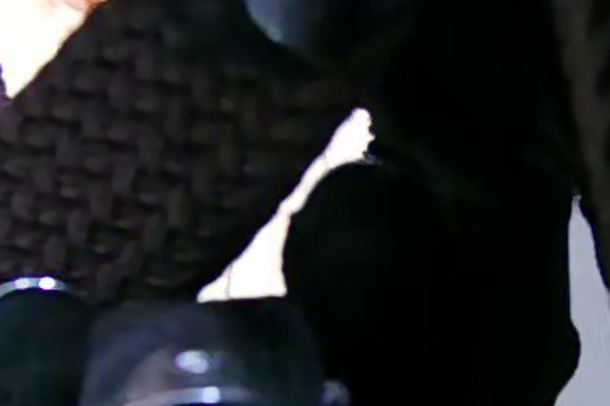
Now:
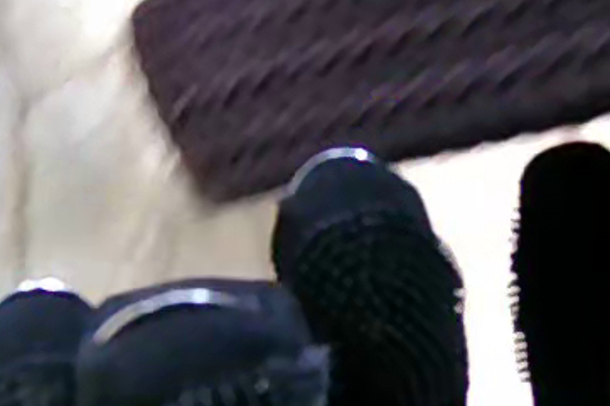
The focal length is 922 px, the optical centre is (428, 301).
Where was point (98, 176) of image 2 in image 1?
out of view
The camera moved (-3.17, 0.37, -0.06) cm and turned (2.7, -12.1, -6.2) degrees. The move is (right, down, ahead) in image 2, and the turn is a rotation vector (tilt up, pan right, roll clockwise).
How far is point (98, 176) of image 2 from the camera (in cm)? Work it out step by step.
Same point in image 1: out of view, so can't triangulate
Estimated depth: about 20.2 cm
